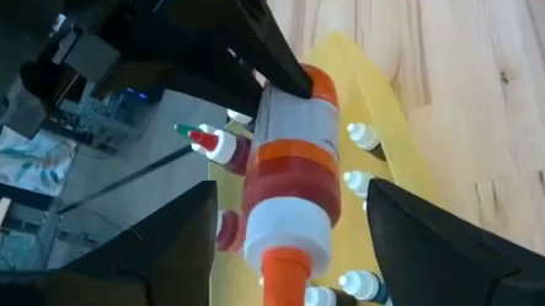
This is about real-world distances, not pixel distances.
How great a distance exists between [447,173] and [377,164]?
6.0 centimetres

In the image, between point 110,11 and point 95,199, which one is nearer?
point 110,11

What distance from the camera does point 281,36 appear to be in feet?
0.53

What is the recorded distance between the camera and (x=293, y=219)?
0.12m

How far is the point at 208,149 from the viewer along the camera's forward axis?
338 millimetres

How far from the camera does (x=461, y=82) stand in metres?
0.29

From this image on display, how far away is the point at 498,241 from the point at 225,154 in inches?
10.95

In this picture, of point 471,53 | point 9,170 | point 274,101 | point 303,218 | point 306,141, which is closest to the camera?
point 303,218

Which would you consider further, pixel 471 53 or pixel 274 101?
pixel 471 53

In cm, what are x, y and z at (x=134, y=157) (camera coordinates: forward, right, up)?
(355.3, -124.2, -4.2)

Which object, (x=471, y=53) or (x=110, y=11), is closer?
(x=110, y=11)

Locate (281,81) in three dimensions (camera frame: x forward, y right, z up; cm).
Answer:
(16.0, 0.3, 2.9)

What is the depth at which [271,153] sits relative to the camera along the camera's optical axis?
0.14 metres

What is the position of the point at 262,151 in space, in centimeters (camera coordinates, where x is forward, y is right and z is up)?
(14.1, -0.4, 0.1)

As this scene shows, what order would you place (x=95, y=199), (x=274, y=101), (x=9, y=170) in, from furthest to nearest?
(x=9, y=170), (x=95, y=199), (x=274, y=101)

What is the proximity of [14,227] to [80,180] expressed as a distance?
1715 millimetres

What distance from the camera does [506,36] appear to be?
0.922 feet

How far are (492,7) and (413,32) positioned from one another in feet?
0.22

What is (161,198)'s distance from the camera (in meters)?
2.79

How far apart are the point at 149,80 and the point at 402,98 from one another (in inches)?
9.24

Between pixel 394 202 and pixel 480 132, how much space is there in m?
0.21

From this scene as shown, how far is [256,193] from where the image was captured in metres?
0.13

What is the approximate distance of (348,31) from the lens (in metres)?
0.42
